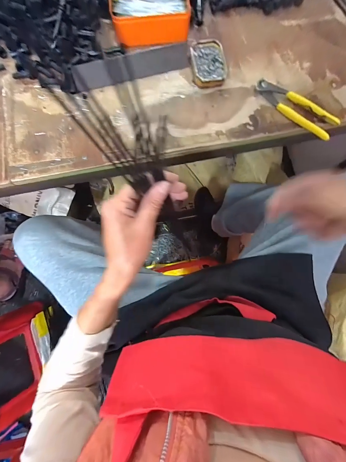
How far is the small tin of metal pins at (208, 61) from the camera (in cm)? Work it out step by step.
Edge pixels: (208, 39), (208, 88)
Physical size ≈ 9.1 cm
Apparent size = 88 − 39 = 49 px
Focal length ≈ 220 px
Distance from the camera = focal length × physical size / apparent size = 220 × 9.1 / 49 = 40.9 cm
